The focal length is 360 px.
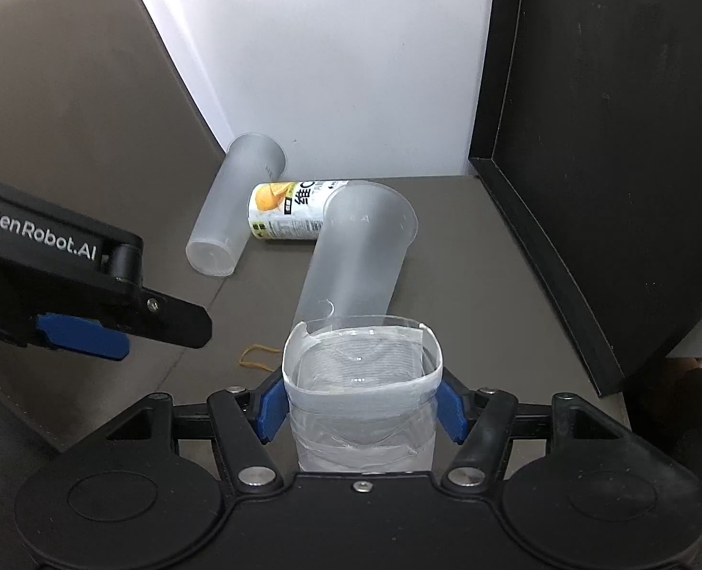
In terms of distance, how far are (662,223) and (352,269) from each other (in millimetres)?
231

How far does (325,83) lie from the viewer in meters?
0.404

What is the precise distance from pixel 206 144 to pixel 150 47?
15.8 cm

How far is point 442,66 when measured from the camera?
366 millimetres

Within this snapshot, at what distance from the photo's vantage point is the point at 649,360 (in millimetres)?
171

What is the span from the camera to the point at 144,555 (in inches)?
1.29

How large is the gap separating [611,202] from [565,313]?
10.3 cm

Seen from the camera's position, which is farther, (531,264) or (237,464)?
(531,264)

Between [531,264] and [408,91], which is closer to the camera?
[531,264]

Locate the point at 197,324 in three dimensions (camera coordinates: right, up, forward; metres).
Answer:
(-0.060, -0.015, 0.131)

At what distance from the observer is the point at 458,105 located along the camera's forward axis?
0.399 meters

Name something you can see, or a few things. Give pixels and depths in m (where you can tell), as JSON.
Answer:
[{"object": "drink can", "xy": [287, 210], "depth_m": 0.344}, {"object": "black panel", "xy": [615, 187], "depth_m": 0.222}, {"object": "clear taped cup", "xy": [362, 379]}, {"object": "rubber band", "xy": [256, 354]}]

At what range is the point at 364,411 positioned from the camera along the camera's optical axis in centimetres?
11.2

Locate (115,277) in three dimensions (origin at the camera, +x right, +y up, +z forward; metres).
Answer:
(-0.062, 0.002, 0.079)

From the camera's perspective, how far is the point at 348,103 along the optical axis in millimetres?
421

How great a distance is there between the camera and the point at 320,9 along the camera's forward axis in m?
0.334

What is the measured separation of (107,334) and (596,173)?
14.76 inches

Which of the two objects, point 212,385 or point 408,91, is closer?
point 212,385
